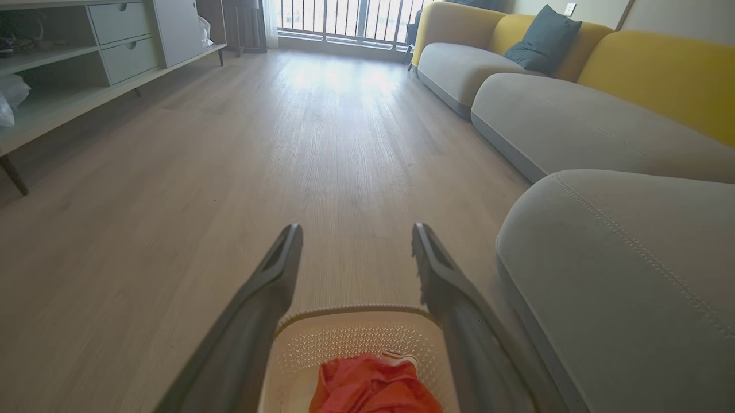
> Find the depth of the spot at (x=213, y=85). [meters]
1.724 m
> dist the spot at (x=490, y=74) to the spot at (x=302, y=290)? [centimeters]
156.6 cm
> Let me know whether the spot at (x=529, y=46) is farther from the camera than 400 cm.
no
